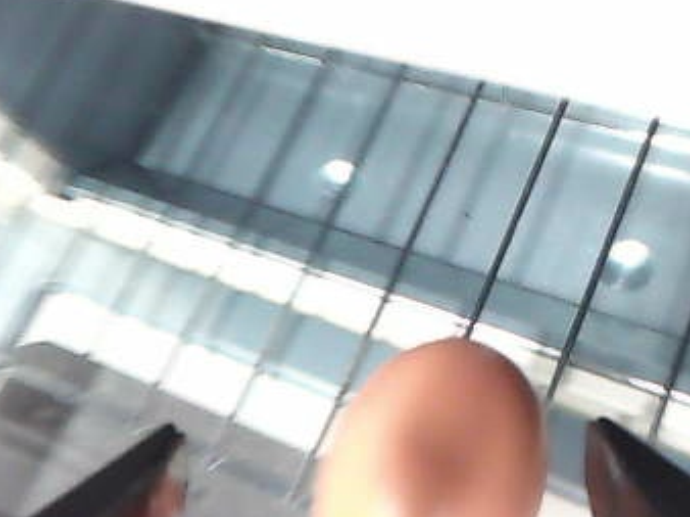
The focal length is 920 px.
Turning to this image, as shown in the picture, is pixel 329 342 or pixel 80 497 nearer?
pixel 80 497

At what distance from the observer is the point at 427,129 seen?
1.002 feet

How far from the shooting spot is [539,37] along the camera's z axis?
8.5cm

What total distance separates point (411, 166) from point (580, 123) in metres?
0.056

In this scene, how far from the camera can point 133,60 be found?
1.067ft

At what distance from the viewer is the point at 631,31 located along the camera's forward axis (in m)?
0.081

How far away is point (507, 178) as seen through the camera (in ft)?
0.945

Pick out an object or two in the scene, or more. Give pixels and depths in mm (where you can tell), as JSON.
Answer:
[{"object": "egg", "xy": [427, 487], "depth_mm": 161}, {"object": "rack wires", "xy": [615, 236]}]

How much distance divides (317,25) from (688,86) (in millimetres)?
40

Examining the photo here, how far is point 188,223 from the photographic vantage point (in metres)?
0.298

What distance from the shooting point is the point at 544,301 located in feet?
0.869

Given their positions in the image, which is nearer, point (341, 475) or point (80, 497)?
point (80, 497)

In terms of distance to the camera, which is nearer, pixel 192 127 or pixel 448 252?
pixel 448 252

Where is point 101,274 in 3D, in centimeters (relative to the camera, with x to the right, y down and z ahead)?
(-8.5, 0.6, 32.6)

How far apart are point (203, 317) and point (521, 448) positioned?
0.164m

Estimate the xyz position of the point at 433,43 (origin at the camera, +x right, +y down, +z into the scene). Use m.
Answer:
(0.009, -0.022, 0.092)

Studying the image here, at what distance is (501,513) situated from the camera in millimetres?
164

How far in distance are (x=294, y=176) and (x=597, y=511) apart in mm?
213
